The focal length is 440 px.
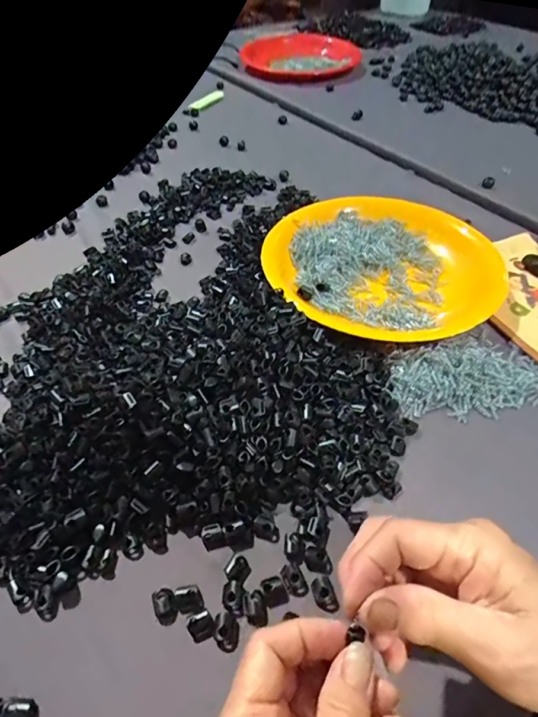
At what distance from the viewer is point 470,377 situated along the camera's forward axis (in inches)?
14.92

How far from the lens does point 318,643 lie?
0.623 ft

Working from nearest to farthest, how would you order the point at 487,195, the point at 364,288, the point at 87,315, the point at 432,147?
the point at 87,315
the point at 364,288
the point at 487,195
the point at 432,147

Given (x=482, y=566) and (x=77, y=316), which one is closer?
(x=482, y=566)

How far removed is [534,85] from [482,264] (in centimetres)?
58.2

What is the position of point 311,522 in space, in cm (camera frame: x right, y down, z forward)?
(2.9, 11.2, 30.0)

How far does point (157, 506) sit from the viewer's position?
0.305 meters

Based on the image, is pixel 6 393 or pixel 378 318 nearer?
pixel 6 393

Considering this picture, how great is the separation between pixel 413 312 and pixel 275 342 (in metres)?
0.155

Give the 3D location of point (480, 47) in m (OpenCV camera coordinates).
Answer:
(0.417, -0.613, 0.863)

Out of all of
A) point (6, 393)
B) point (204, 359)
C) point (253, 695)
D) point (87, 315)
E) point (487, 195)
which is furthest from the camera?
point (487, 195)

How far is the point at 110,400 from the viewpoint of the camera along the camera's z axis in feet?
1.060

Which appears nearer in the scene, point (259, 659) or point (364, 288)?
point (259, 659)

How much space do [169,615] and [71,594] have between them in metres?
0.064

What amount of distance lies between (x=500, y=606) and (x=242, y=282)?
13.50 inches

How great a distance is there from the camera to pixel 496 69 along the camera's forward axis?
80.2cm

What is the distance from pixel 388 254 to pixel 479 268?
0.323 feet

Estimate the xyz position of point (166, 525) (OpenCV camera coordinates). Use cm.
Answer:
(-7.1, 11.6, 30.3)

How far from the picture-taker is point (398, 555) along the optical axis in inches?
7.79

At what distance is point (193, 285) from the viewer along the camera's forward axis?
48.7cm

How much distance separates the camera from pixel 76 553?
283mm

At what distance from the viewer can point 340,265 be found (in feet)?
1.578

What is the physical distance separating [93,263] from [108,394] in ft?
0.709
